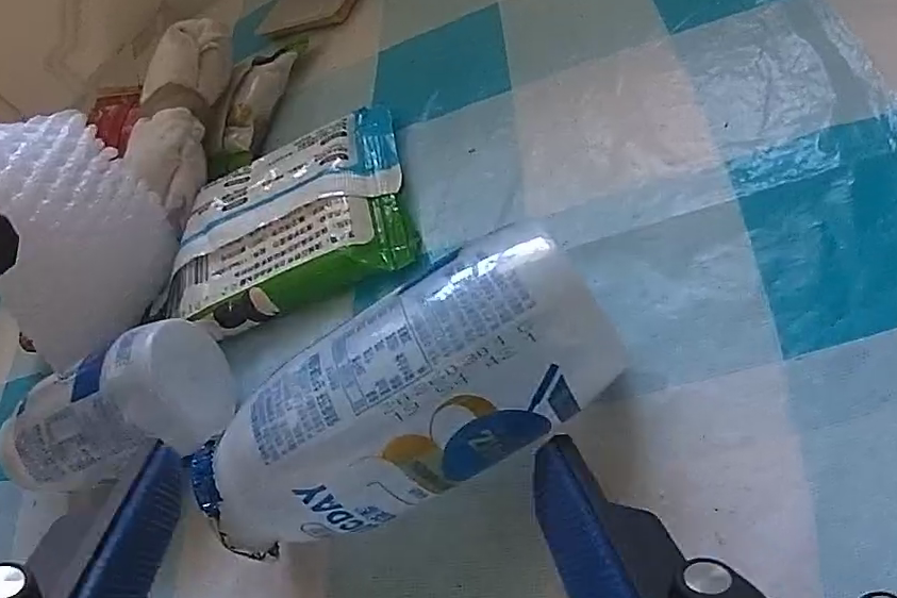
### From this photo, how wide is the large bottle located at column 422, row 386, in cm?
Around 3.8 cm

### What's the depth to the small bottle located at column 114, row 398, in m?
Around 0.168 m

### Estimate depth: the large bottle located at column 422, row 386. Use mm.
Around 116 mm

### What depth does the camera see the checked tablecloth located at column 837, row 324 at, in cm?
Around 11.0 cm

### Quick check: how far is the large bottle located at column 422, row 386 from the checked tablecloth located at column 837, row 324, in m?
Around 0.088 m

